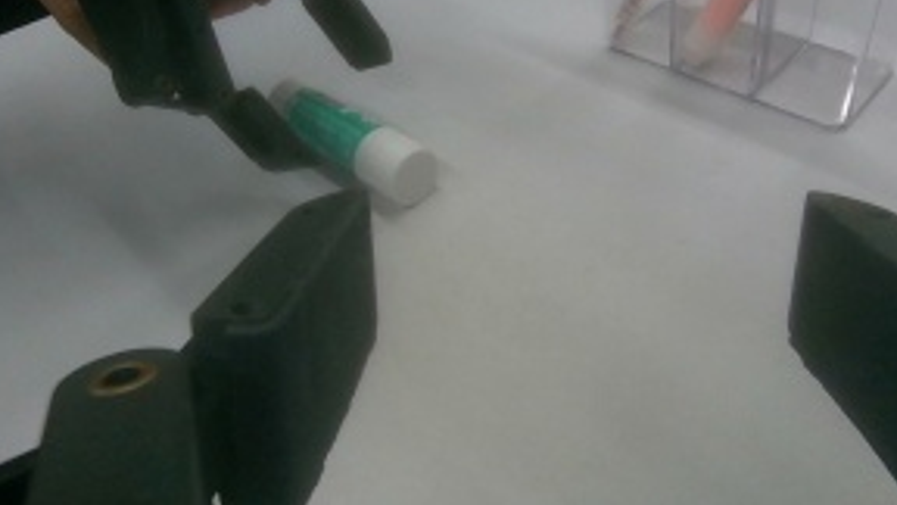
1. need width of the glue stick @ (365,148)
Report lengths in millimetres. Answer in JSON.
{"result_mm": 24}
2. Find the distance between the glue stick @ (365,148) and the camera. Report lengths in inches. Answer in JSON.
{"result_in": 11}
